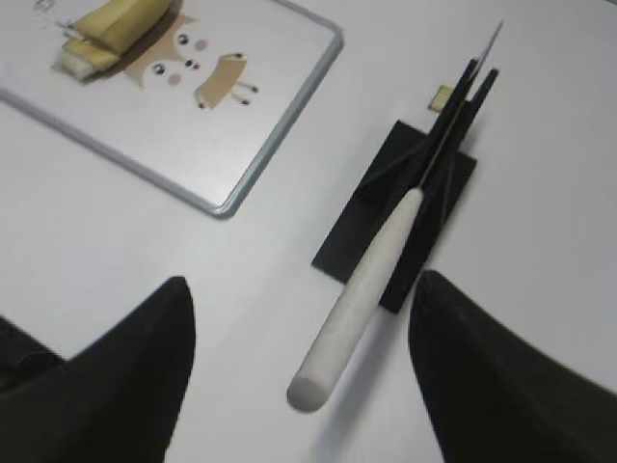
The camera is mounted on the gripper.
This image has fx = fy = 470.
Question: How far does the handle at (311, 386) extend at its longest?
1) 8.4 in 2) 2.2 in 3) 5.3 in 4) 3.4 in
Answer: 3)

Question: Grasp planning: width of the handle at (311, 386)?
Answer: 0.7 in

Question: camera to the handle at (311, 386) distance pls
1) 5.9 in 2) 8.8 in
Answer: 2)

